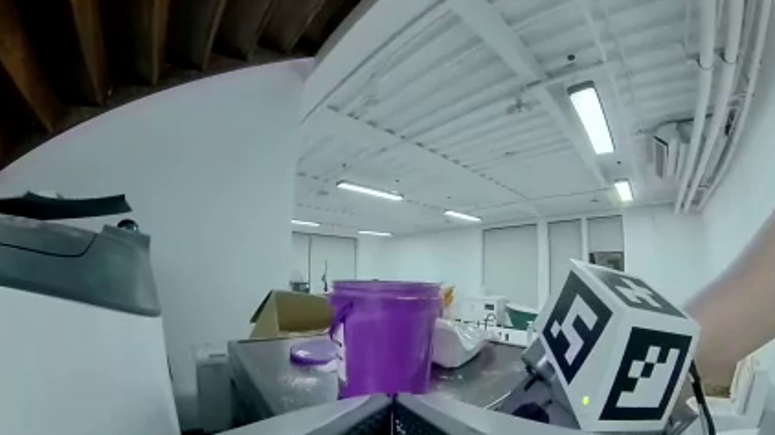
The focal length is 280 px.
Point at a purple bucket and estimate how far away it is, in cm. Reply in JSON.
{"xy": [390, 333], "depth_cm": 33.9}
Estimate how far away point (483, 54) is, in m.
1.73
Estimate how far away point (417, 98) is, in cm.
232.3
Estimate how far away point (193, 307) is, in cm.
135.7
